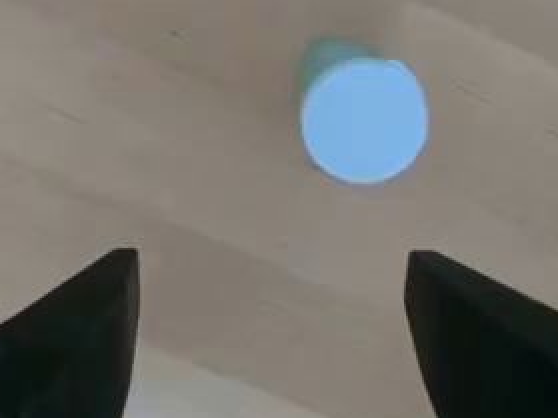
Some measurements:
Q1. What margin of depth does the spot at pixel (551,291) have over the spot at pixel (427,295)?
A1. approximately 110 millimetres

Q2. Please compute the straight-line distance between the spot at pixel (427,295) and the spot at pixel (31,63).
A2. approximately 142 millimetres

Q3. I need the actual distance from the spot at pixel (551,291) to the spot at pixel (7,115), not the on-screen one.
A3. approximately 182 millimetres

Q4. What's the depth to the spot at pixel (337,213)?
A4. approximately 207 millimetres

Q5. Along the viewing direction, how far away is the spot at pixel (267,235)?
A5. approximately 210 millimetres

